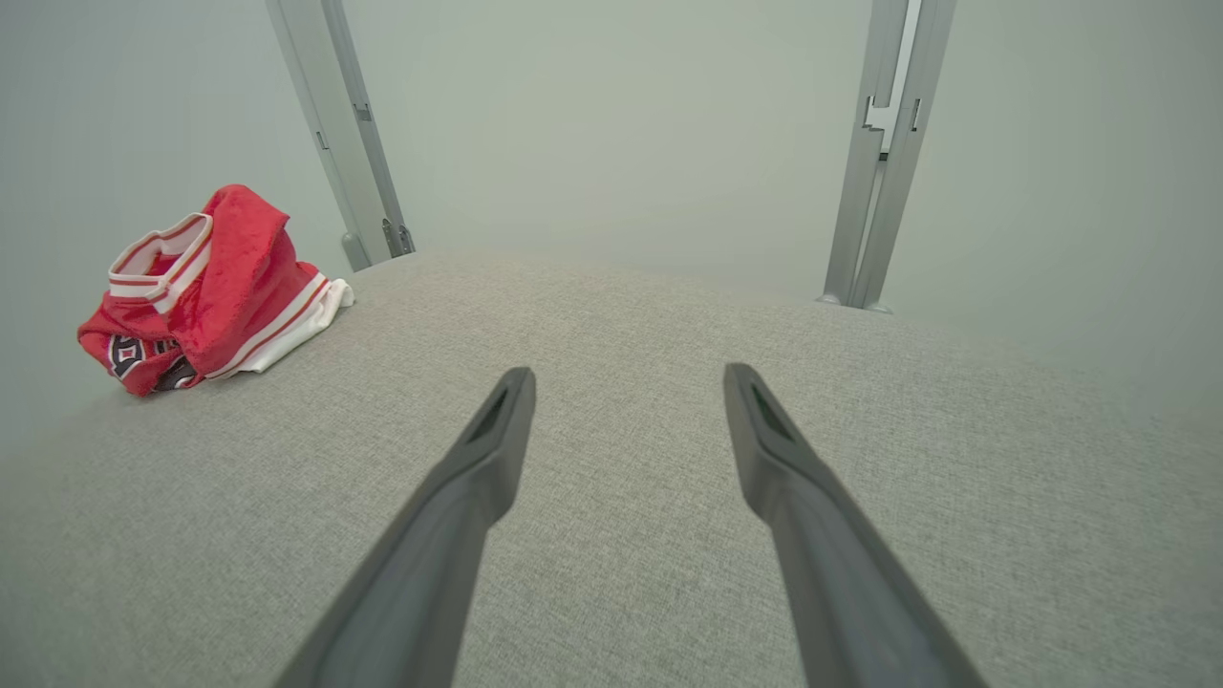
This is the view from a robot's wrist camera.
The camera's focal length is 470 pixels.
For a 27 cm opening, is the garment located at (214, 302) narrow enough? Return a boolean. true
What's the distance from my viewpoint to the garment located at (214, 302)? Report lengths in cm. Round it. 35
